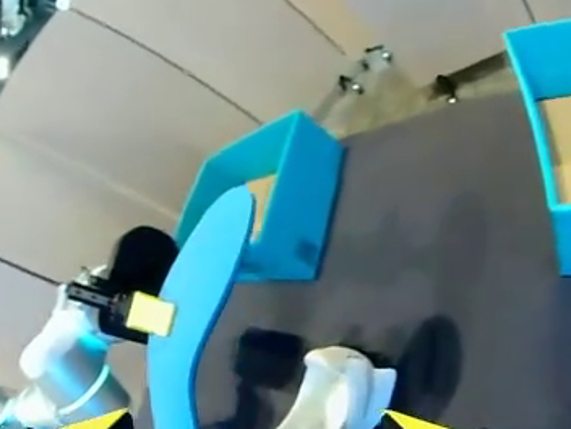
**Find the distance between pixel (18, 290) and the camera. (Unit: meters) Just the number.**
1.26

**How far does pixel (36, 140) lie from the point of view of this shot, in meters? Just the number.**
1.50

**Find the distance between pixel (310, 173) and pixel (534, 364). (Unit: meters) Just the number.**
0.48

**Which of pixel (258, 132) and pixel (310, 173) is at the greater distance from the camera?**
pixel (258, 132)

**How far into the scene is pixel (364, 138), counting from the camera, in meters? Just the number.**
0.70

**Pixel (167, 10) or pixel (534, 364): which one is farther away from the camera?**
pixel (167, 10)

